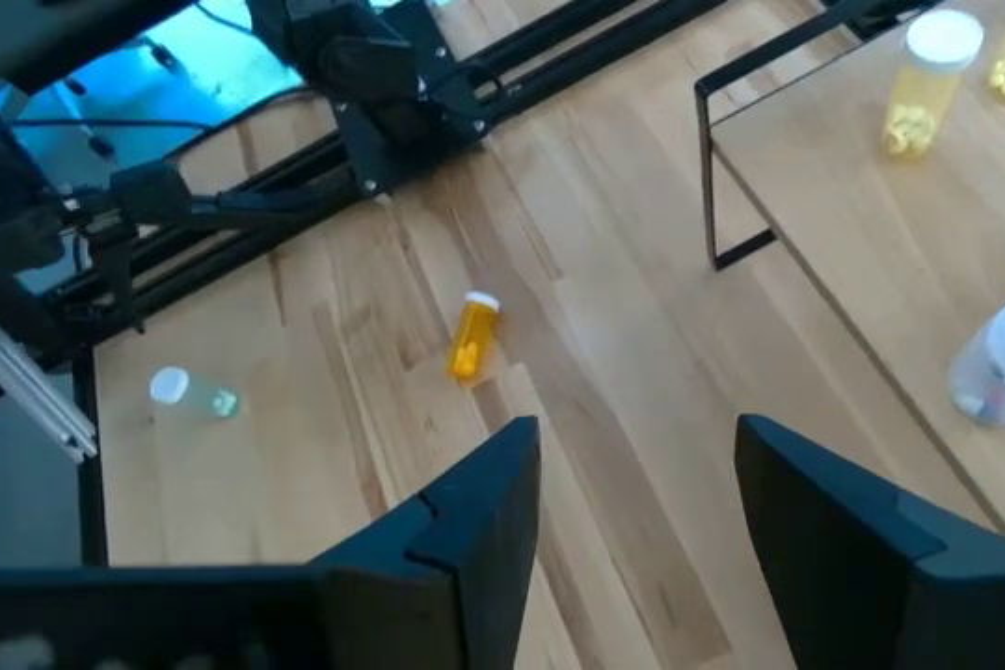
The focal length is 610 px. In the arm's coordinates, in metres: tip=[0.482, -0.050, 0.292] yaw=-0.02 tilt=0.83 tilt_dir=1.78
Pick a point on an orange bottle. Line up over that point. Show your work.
Orange bottle: pixel (481, 306)
Where the gripper would land: (727, 568)
Error right in the picture ≈ -0.162 m
Error up in the picture ≈ 0.184 m
Picture right, in the arm's axes = (cos(yaw), sin(yaw)) = (cos(-0.02), sin(-0.02)) = (1.000, -0.020)
Picture up, in the arm's axes = (-sin(yaw), cos(yaw)) = (0.020, 1.000)
Move = error right × picture right + error up × picture up = -0.162 × (1.000, -0.020) + 0.184 × (0.020, 1.000) = (-0.158, 0.187) m
Target = tip + move = (0.482, -0.050) + (-0.158, 0.187) = (0.324, 0.137) m
Length of the move = √((-0.158)² + 0.187²) = 0.245 m
Lined up already (within 0.02 m)? 0.245 ≥ 0.02, so no
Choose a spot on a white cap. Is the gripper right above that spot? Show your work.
White cap: pixel (944, 36)
Where the gripper would land: (727, 568)
Error right in the picture ≈ 0.109 m
Error up in the picture ≈ 0.173 m
Picture right, in the arm's axes = (cos(yaw), sin(yaw)) = (cos(-0.02), sin(-0.02)) = (1.000, -0.020)
Picture up, in the arm's axes = (-sin(yaw), cos(yaw)) = (0.020, 1.000)
Move = error right × picture right + error up × picture up = 0.109 × (1.000, -0.020) + 0.173 × (0.020, 1.000) = (0.112, 0.171) m
Target = tip + move = (0.482, -0.050) + (0.112, 0.171) = (0.594, 0.121) m
Length of the move = √(0.112² + 0.171²) = 0.204 m
Lined up (within 0.02 m)? 0.204 ≥ 0.02, so no
